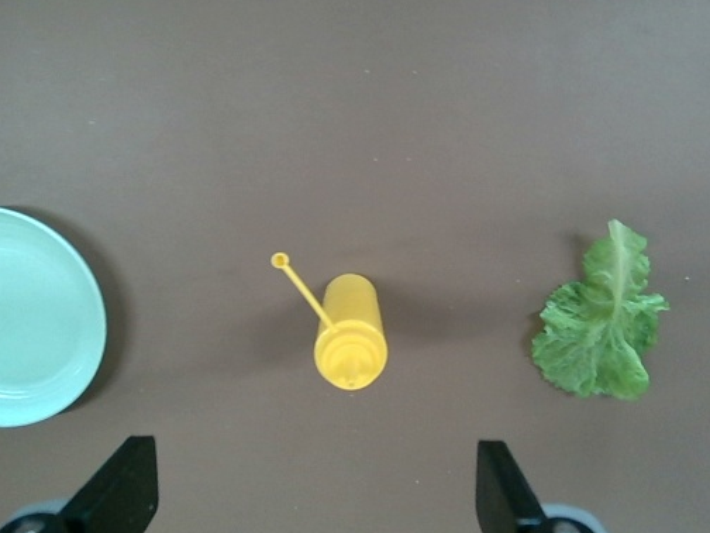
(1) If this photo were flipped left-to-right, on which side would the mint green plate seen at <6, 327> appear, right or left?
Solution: right
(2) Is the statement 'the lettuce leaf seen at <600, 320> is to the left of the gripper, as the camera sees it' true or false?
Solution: false
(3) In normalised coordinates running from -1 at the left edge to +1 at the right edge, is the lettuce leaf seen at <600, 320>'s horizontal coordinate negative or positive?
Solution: positive
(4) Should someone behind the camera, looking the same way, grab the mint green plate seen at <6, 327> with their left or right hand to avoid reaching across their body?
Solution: left
